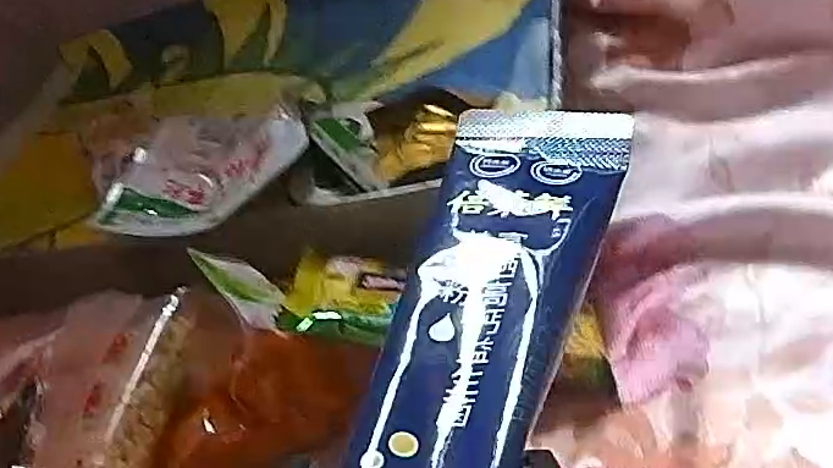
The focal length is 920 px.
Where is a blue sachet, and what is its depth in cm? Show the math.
Position in the image: (469, 381)
Edge pixels: (368, 387), (529, 434)
Apparent size = √((529 − 368)² + (434 − 387)²) = 168 px
True size ≈ 2.7 cm
Distance = focal length × true size / apparent size = 920 × 2.7 / 168 = 14.8 cm
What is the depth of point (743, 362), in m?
0.288
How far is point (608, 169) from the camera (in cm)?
17.8
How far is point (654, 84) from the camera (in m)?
0.386
